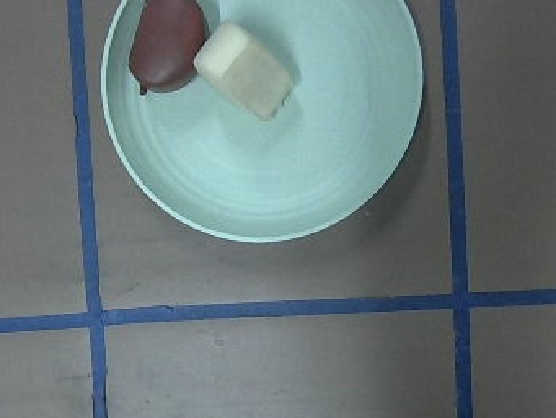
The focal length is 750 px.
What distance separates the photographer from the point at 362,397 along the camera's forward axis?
49.1 centimetres

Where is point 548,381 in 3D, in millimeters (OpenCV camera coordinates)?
(175, 112, 486)

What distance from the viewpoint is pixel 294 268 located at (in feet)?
1.623

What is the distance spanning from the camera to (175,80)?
47.1 cm

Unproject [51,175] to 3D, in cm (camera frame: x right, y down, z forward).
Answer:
(-15.2, -2.2, 50.4)

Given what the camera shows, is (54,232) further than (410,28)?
Yes

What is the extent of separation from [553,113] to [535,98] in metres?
0.015

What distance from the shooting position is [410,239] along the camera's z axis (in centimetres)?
49.2

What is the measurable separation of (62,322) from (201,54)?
0.662 feet

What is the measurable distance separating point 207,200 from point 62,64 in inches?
5.24

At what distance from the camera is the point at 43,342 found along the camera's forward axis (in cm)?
50.1

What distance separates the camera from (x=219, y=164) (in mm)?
496

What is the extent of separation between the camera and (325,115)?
0.493m

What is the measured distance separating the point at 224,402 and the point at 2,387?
152 millimetres

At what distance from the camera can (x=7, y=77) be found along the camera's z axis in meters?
0.507

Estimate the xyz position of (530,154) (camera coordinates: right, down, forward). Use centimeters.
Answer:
(16.2, -3.5, 48.9)

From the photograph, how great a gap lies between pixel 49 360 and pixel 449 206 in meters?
0.284

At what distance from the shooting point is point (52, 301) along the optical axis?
0.502 metres

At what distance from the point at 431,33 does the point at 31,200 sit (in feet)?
0.931
